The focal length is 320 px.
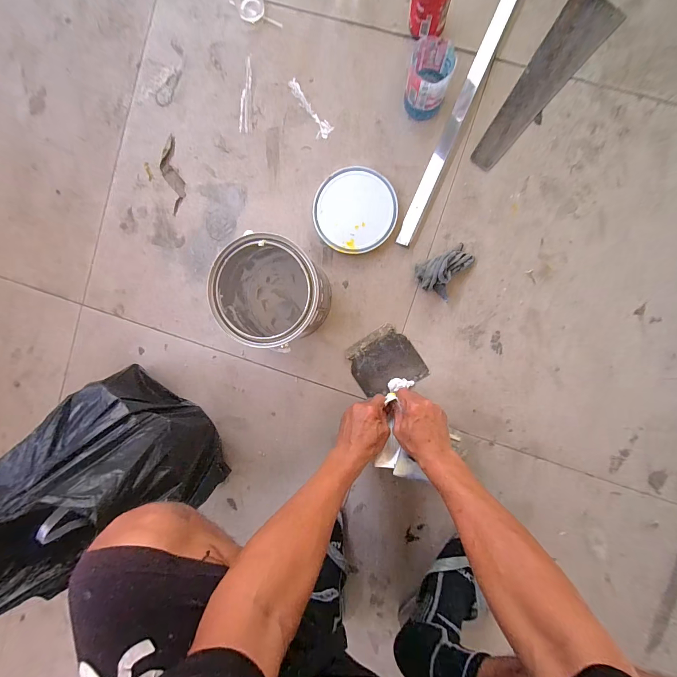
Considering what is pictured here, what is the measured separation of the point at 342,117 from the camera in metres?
0.538

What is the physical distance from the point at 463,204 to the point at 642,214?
27.1 centimetres

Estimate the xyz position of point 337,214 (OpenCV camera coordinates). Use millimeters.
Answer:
(-2, -209, 542)

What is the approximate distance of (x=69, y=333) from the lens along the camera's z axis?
0.611m

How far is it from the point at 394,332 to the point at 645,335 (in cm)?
39.4

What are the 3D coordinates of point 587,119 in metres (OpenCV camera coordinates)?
(0.390, -0.342, 0.503)

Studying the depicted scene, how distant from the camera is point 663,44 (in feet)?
1.566

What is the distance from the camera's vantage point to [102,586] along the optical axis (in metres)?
0.273

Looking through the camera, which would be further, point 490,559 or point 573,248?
point 573,248

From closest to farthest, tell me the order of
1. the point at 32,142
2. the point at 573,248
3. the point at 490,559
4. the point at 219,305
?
1. the point at 490,559
2. the point at 219,305
3. the point at 573,248
4. the point at 32,142

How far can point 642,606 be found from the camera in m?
0.543

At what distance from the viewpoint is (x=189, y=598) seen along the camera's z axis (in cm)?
28.4

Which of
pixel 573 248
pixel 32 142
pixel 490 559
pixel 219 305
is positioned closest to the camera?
pixel 490 559

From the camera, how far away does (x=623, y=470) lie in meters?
0.533

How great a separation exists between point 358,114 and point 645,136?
44.7 centimetres

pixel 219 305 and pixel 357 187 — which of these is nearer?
pixel 219 305

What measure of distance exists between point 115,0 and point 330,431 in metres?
0.843

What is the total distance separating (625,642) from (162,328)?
3.161ft

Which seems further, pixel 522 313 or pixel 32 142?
pixel 32 142

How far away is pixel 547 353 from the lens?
0.534m

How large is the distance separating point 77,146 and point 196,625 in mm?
755

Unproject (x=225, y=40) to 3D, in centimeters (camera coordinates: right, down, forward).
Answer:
(-19.2, -50.6, 54.5)

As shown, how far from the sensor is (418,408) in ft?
1.555
